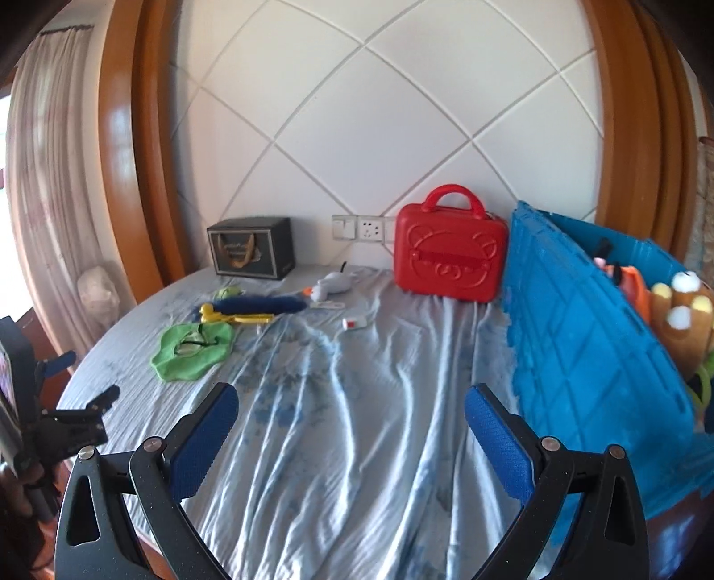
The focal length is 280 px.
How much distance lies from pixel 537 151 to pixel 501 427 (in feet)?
2.774

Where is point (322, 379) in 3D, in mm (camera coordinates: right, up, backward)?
(-54, -136, -492)

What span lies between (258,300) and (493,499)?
665 mm

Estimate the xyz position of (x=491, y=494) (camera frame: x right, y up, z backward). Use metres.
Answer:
(0.184, -0.251, -0.266)

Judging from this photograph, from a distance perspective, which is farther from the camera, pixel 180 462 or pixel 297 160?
pixel 297 160

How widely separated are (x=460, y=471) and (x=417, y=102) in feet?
2.749

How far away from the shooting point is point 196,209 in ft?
2.980

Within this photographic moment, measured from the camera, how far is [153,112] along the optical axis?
608mm

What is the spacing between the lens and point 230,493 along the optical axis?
11.43 inches

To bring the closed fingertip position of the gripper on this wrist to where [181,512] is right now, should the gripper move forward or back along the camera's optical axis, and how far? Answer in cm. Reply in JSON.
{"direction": "back", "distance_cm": 8.7}

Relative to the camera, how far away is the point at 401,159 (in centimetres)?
69.4

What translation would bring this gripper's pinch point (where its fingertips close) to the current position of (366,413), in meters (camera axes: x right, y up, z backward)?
(0.022, -0.139, -0.293)

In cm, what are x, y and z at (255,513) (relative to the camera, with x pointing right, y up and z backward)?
(-12.8, -27.6, -26.9)

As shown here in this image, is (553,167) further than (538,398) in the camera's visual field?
Yes

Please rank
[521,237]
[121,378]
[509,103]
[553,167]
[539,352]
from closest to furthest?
[539,352]
[521,237]
[121,378]
[509,103]
[553,167]

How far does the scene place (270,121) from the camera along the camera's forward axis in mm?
693

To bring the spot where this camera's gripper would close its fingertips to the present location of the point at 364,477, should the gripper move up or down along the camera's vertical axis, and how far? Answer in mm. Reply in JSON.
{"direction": "down", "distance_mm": 199}

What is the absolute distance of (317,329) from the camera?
24.63 inches

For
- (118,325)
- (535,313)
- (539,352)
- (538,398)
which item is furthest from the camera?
(118,325)

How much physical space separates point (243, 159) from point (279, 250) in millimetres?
346

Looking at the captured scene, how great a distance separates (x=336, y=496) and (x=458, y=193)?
2.393 feet

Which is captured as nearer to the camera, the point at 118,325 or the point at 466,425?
the point at 466,425

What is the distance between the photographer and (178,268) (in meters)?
0.947

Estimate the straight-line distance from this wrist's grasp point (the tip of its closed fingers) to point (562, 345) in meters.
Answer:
0.226

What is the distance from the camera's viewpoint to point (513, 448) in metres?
0.066

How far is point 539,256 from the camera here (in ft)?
1.031

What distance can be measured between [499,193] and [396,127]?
35.0cm
